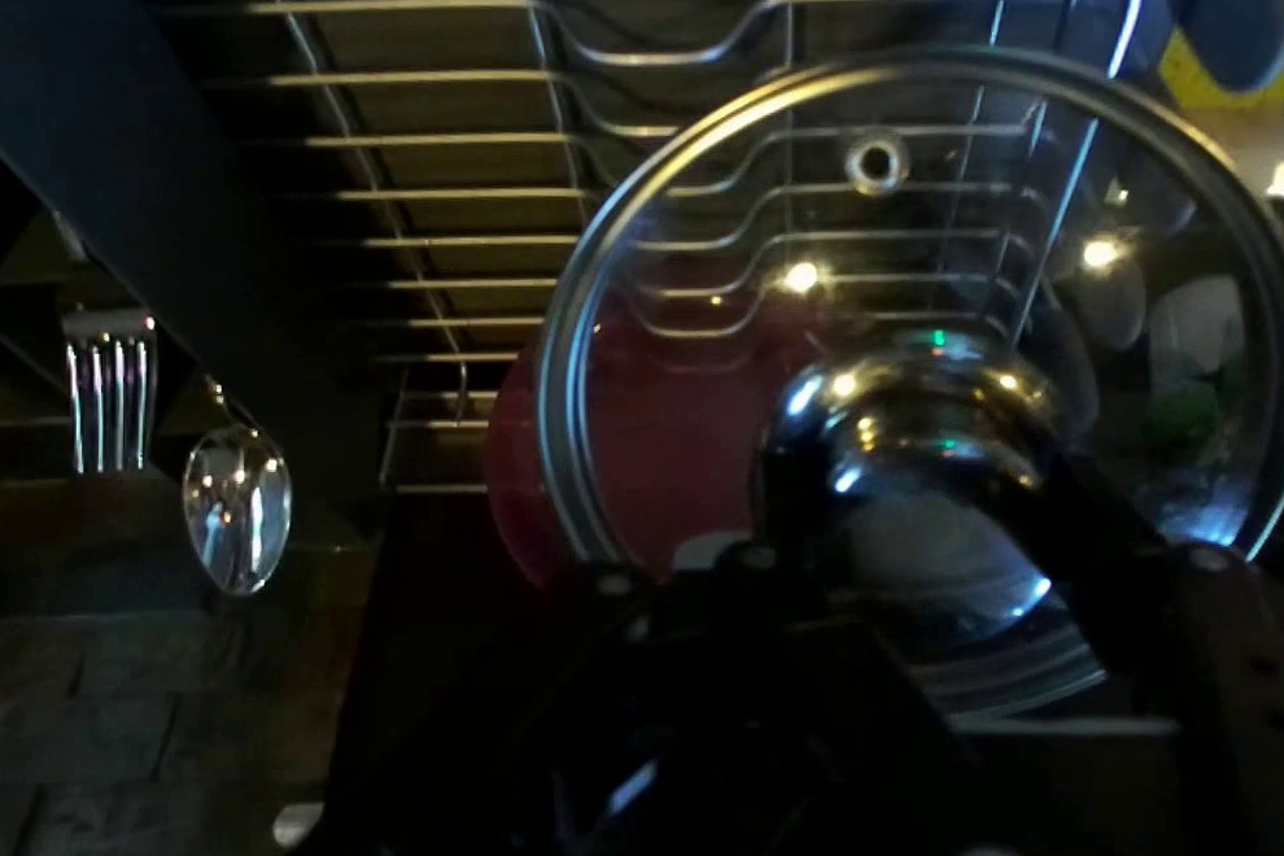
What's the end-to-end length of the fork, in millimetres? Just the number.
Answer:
54
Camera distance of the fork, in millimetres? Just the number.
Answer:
315
